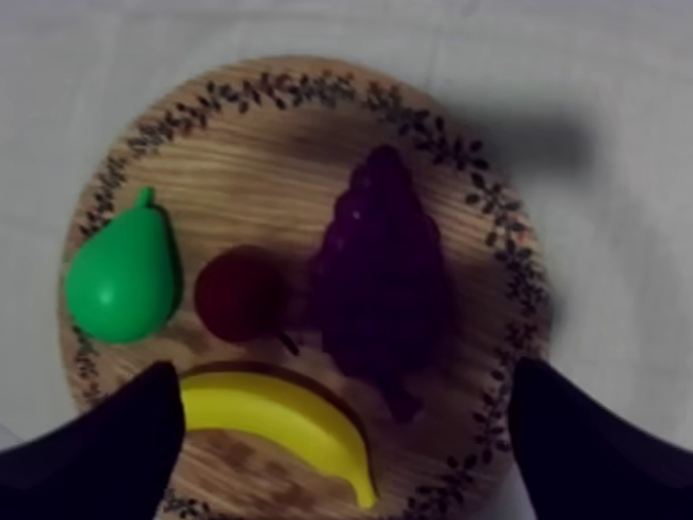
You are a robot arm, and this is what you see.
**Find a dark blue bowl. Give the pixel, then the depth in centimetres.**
not found

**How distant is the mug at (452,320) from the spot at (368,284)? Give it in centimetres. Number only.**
not visible

